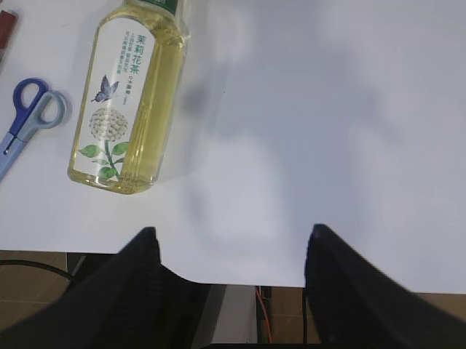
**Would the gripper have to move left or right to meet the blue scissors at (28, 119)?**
left

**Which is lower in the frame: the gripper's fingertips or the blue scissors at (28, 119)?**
In the frame, the gripper's fingertips appear lower than the blue scissors at (28, 119).

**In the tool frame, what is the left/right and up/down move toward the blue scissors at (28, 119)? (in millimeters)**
You'd move 180 millimeters left and 28 millimeters down.

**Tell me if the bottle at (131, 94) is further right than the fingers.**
no

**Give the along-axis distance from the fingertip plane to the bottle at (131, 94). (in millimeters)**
162 millimeters or so.

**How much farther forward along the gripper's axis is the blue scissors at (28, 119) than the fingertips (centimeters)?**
It's 21.9 centimeters.

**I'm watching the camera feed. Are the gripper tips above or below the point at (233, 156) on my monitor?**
In the image, the gripper tips are below the point at (233, 156).

